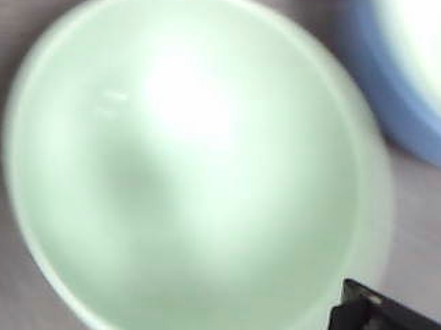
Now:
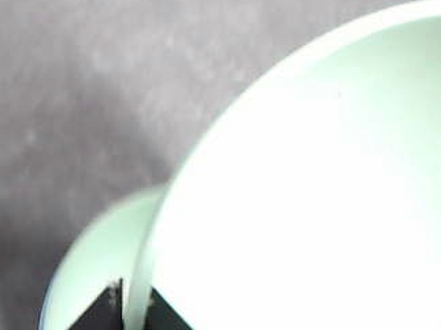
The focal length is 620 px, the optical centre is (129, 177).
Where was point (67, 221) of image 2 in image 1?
out of view
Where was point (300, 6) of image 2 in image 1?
out of view
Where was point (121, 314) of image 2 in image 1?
on the gripper
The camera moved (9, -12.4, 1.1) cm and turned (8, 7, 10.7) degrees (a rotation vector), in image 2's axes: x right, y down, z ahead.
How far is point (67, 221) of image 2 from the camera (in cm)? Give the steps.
Match in image 1: out of view, so can't triangulate
Depth ≈ 35.3 cm
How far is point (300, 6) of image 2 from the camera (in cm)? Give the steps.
Match in image 1: out of view, so can't triangulate
Depth ≈ 49.5 cm
